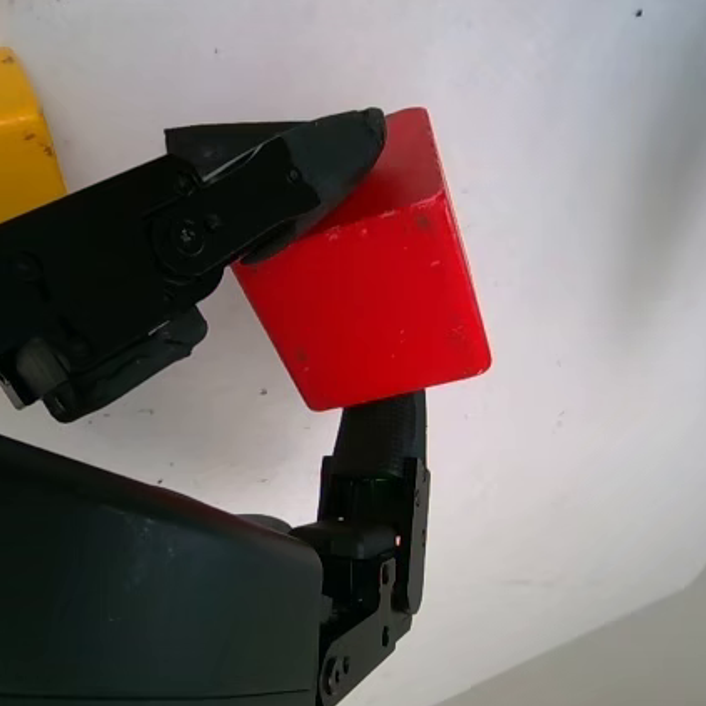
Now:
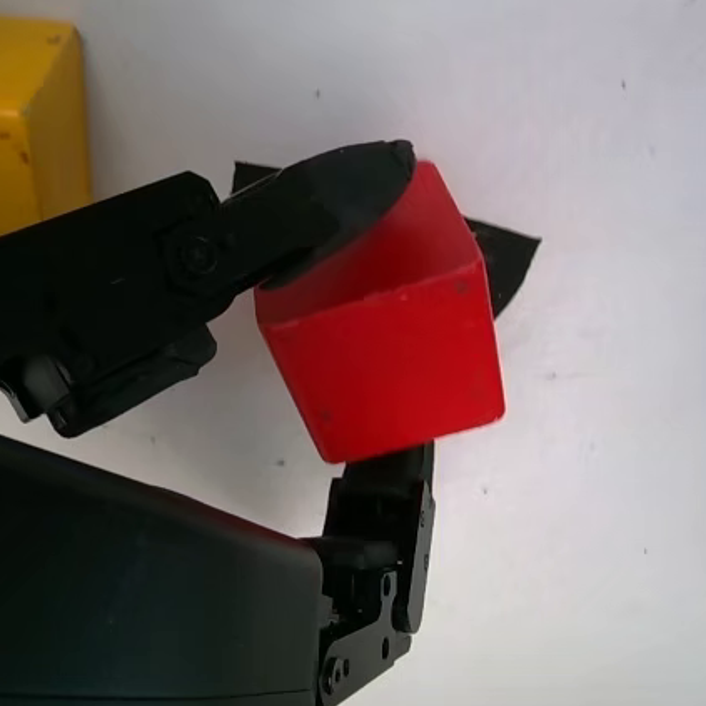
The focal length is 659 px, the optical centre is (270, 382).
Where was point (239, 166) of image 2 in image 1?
[169, 132]
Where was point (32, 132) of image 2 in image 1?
[43, 130]
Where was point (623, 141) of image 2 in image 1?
[457, 27]
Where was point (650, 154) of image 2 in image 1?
[478, 32]
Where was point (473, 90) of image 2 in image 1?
[338, 17]
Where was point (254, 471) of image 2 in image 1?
[248, 413]
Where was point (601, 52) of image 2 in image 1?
out of view
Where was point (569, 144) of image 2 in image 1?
[420, 41]
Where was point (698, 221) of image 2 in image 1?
[526, 76]
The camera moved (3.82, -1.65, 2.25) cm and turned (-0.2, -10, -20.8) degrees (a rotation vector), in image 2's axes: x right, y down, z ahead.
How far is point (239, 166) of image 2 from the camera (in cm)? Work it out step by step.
Match in image 1: (169, 132)
Lens distortion: small
With the camera's turn undone = (169, 132) rotated by (0.2, 10, 20.8) degrees = (378, 130)
Parallax in x = 378 - 239 = 139 px
Pixels from centre = 378 - 270 = 108 px
Depth = (focal length * move right - pixels from centre * move ahead) / parallax = (659 * 3.82 - 108 * 2.25) / 139 = (2517.38 - 243) / 139 = 2274.38 / 139 = 16.4 cm
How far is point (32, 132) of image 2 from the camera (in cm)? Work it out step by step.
Match in image 1: (43, 130)
Lens distortion: small
With the camera's turn undone = (43, 130) rotated by (0.2, 10, 20.8) degrees = (263, 93)
Parallax in x = 263 - 32 = 231 px
Pixels from centre = 263 - 270 = -7 px
Depth = (focal length * move right - pixels from centre * move ahead) / parallax = (659 * 3.82 - (-7) * 2.25) / 231 = (2517.38 - (-15.75)) / 231 = 2533.13 / 231 = 11.0 cm
